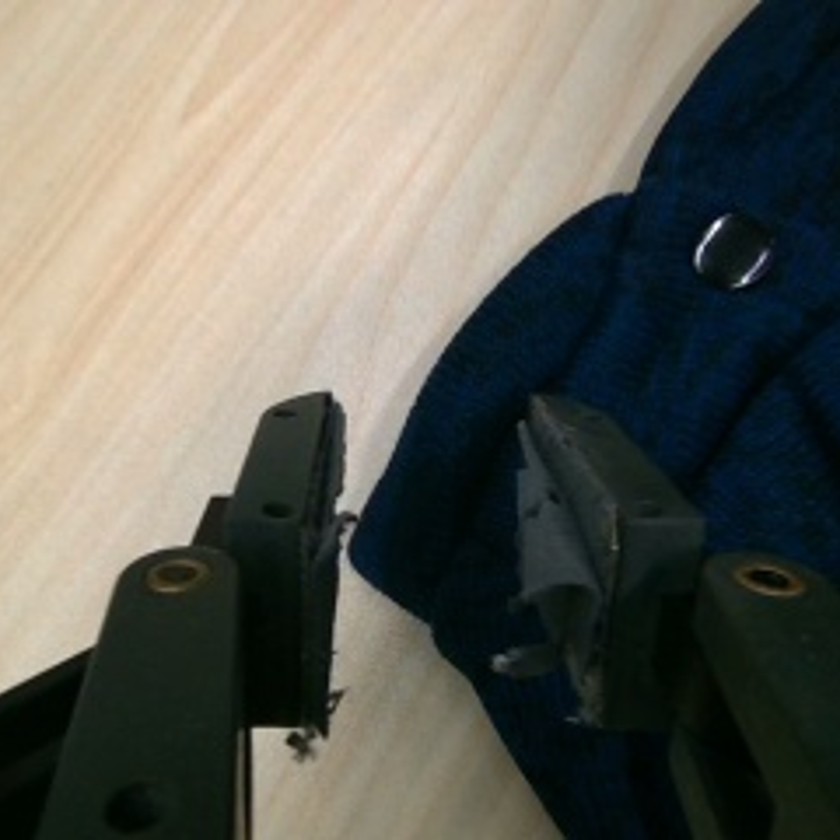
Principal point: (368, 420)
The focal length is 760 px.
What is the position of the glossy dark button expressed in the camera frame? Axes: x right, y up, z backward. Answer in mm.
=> (66, 31, -136)
